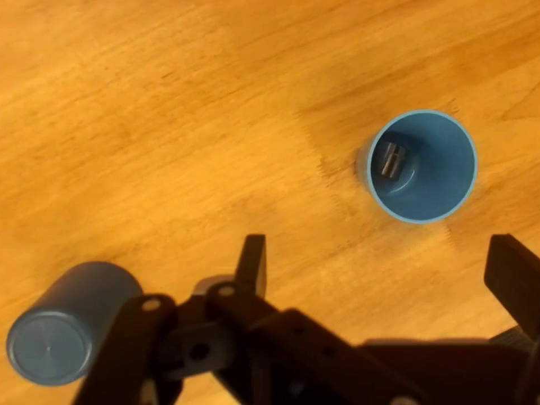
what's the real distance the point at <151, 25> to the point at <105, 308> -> 22.3 centimeters
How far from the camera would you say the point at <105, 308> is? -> 30.6 centimeters
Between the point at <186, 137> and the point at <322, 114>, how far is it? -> 11.6 centimeters
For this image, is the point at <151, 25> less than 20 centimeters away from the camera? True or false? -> false
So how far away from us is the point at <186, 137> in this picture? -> 35.3 centimeters
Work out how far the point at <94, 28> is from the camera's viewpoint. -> 34.4 centimeters
